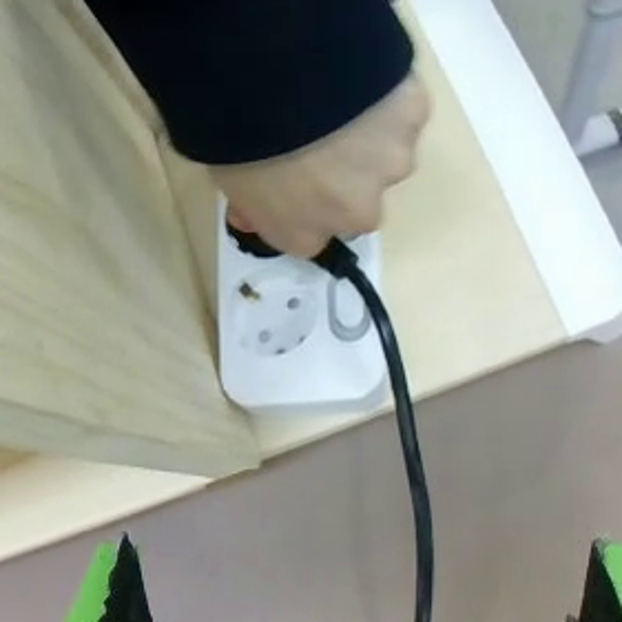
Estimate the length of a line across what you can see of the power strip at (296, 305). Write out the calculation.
Physical size ≈ 6.1 cm
Edge pixels: (217, 307), (361, 304)
Size in the image = √((361 − 217)² + (307 − 304)²) = 144 px
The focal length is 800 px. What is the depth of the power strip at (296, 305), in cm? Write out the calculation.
Distance from the camera = focal length × physical size ÷ size in the image = 800 × 6.1 ÷ 144 = 33.9 cm
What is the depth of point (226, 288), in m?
0.343
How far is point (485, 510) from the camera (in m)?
0.392
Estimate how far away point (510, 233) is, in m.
0.366
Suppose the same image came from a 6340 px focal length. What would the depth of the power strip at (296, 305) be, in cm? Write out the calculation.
Distance from the camera = focal length × physical size ÷ size in the image = 6340 × 6.1 ÷ 144 = 268.6 cm
